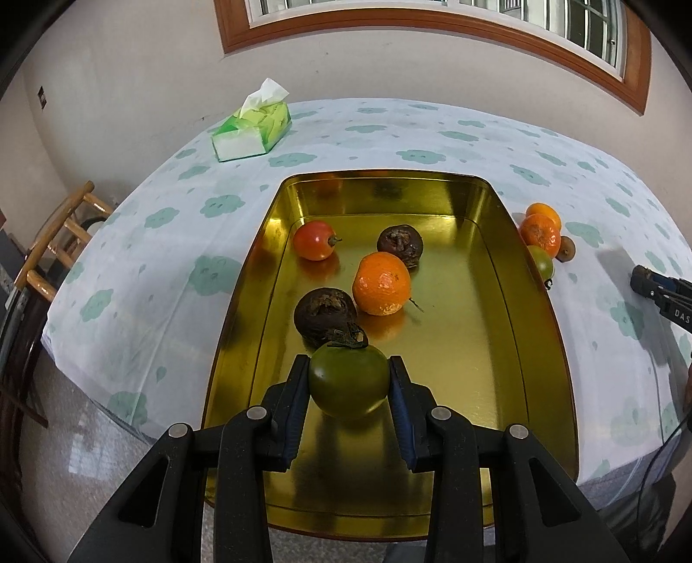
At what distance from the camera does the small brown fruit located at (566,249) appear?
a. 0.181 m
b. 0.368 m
a. 0.181 m
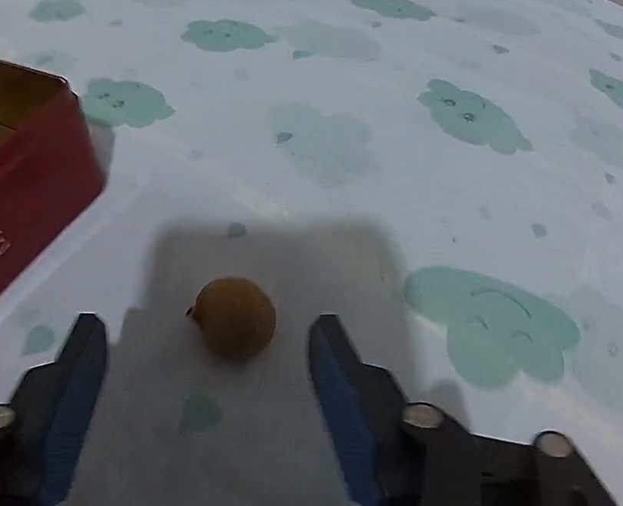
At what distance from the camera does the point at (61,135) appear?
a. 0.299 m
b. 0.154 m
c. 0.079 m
b. 0.154 m
